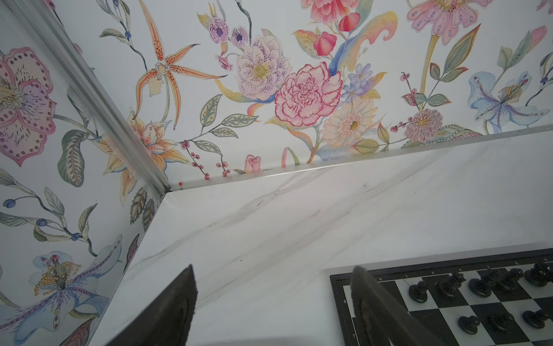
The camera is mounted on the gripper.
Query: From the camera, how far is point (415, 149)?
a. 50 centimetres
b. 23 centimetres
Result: a.
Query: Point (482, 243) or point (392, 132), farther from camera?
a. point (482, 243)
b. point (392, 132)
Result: b.
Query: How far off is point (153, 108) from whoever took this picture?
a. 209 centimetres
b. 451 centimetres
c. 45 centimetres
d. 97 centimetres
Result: c.
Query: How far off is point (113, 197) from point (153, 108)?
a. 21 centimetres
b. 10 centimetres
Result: a.
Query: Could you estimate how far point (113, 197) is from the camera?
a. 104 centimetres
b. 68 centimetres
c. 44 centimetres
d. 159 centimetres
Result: c.
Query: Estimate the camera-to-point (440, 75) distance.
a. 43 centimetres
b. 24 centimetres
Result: a.
